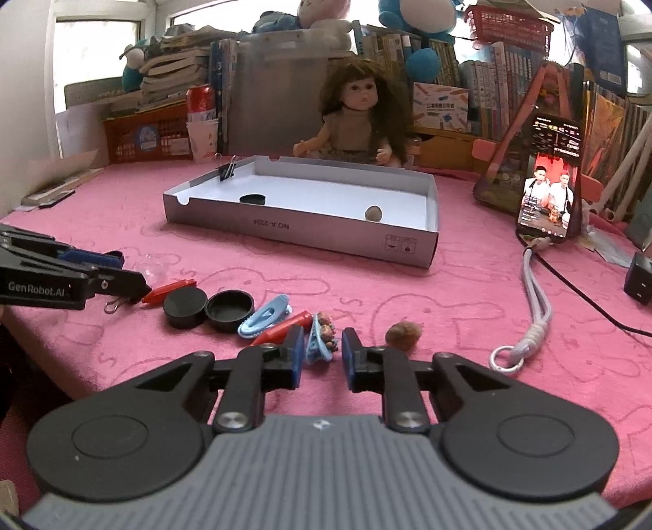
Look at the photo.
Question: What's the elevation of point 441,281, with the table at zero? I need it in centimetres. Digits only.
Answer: 0.0

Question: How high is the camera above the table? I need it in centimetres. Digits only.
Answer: 13.9

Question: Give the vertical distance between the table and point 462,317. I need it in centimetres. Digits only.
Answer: 0.0

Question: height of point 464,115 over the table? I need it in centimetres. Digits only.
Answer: 12.9

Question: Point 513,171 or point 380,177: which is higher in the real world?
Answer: point 513,171

